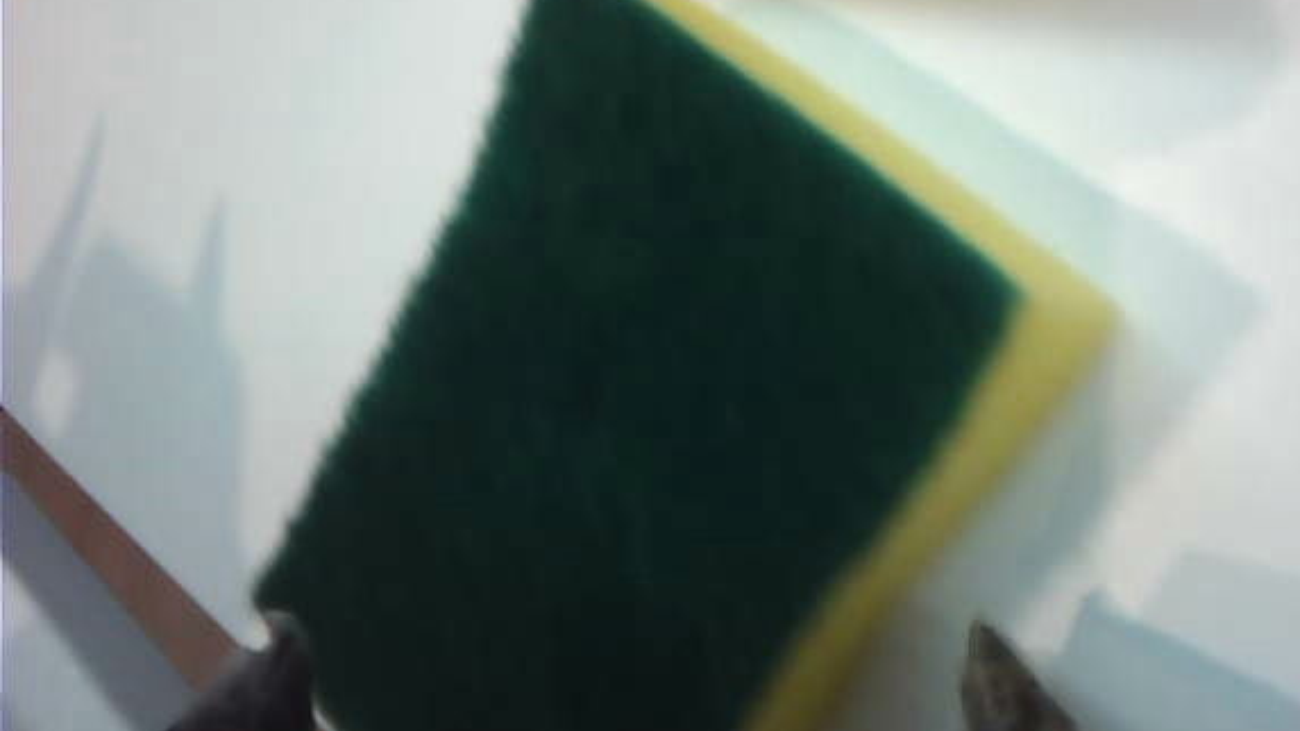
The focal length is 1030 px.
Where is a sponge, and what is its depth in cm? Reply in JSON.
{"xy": [713, 362], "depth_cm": 10.4}
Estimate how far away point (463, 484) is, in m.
0.124
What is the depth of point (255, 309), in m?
0.211
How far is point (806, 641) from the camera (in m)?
0.099
